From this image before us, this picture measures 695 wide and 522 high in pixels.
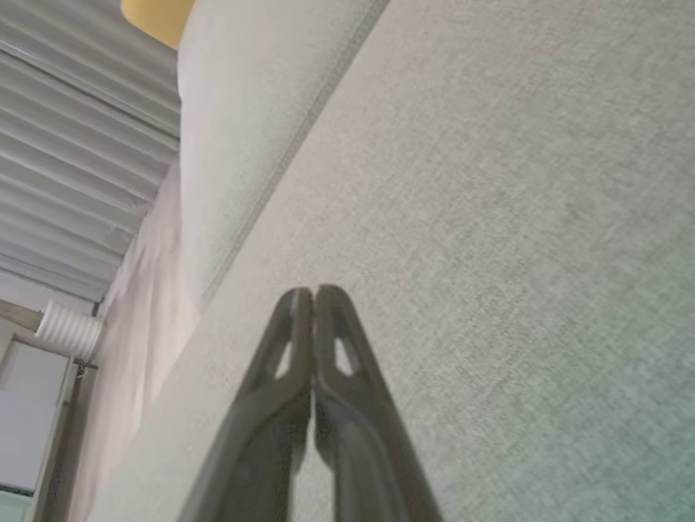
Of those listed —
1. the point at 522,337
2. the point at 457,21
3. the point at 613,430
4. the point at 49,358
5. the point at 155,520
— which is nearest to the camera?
the point at 613,430

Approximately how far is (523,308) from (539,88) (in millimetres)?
83

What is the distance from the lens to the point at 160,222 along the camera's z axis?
3.223 m

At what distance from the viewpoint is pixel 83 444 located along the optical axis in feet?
8.342

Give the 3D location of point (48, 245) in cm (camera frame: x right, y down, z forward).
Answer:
(-208.3, -11.1, 377.8)

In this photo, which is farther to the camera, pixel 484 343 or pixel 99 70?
pixel 99 70

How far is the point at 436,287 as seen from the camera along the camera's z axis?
20.7 centimetres

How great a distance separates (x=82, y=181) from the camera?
143.05 inches

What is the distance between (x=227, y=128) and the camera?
0.729 meters

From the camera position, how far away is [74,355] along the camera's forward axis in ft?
10.042

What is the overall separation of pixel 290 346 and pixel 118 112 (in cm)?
382.5

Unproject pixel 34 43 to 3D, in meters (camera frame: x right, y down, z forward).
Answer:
(-1.851, -1.286, 3.189)

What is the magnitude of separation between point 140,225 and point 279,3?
3374 millimetres

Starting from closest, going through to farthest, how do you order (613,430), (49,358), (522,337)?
(613,430), (522,337), (49,358)

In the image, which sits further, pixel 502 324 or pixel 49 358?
pixel 49 358

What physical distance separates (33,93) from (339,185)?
3.699 m

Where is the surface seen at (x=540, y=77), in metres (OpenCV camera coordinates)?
(0.069, -0.066, 0.207)

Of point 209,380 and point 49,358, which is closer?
point 209,380

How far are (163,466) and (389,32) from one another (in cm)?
31.7

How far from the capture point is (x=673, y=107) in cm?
15.9

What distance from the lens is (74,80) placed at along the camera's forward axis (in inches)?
131.52

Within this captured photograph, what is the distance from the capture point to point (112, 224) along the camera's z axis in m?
3.819

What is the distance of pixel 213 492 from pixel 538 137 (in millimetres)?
168
